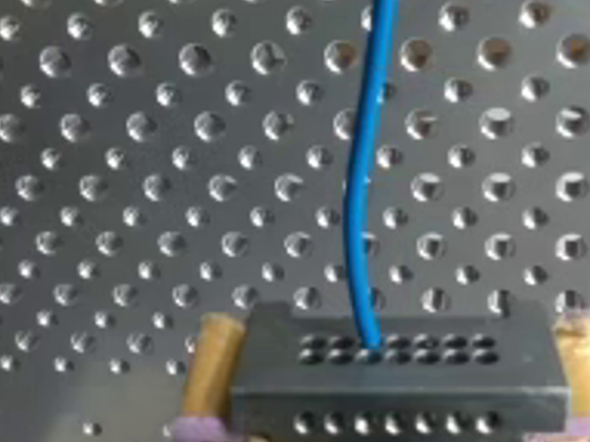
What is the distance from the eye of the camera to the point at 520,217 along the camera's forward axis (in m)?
0.26

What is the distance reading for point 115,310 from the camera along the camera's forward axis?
310mm

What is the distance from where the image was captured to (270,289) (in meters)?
0.29

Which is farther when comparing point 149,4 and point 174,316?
point 174,316

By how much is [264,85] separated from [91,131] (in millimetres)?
55

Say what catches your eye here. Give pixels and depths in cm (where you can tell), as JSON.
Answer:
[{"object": "blue cable", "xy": [369, 128]}, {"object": "dark grey connector", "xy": [400, 406], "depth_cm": 11.1}]

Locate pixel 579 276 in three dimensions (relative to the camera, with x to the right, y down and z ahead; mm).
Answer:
(82, 16, 264)

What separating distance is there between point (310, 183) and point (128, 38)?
0.207 ft

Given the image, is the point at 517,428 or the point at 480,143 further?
the point at 480,143

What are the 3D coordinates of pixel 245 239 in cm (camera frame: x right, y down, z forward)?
(-1.5, 0.6, 28.6)

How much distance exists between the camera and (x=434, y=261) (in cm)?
27.2

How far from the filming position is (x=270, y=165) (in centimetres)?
26.6

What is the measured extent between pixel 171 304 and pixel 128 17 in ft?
0.32

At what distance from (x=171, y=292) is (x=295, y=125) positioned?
0.248 ft

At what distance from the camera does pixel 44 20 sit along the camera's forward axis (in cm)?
25.7

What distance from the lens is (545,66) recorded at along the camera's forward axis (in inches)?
9.12

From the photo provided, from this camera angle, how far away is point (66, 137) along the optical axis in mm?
276
